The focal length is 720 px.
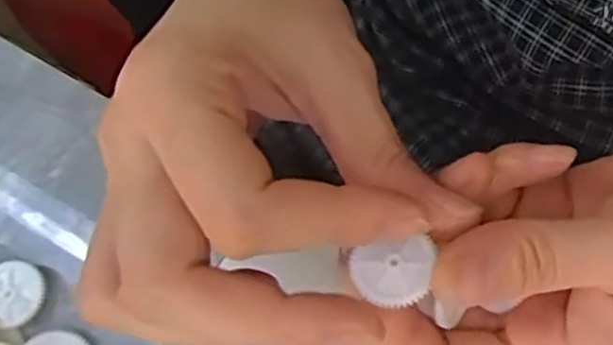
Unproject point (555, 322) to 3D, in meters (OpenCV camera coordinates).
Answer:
(0.069, 0.042, 0.190)

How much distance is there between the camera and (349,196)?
17.0 centimetres

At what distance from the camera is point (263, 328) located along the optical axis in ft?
0.56

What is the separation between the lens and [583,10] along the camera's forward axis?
25.5 centimetres

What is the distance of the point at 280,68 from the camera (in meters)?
0.20

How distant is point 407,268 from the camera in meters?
0.18

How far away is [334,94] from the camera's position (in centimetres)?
19.7

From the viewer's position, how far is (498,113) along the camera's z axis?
0.37 meters

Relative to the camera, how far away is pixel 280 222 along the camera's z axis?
0.16 m

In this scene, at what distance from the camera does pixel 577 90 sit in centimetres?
30.8
